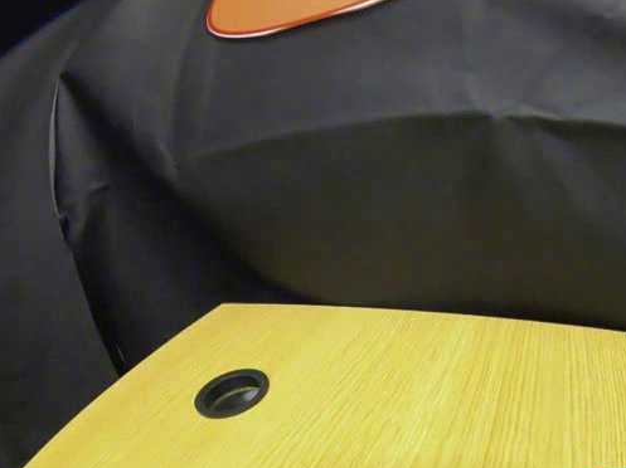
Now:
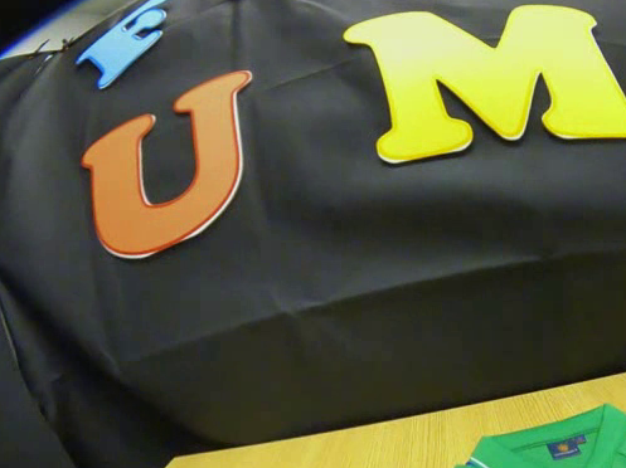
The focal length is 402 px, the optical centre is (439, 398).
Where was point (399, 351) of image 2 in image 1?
out of view
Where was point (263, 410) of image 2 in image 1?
[385, 263]
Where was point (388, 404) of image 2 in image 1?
[597, 305]
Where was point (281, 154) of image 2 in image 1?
out of view
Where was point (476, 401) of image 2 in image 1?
out of view
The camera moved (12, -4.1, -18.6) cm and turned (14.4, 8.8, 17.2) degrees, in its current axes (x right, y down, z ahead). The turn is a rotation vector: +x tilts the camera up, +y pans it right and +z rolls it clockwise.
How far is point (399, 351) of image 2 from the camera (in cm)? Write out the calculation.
Same point in image 1: out of view, so can't triangulate
Estimated depth ≈ 46.2 cm
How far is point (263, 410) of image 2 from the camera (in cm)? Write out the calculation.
Same point in image 1: (385, 263)
Lens distortion: too large to triangulate
Estimated depth ≈ 50.8 cm
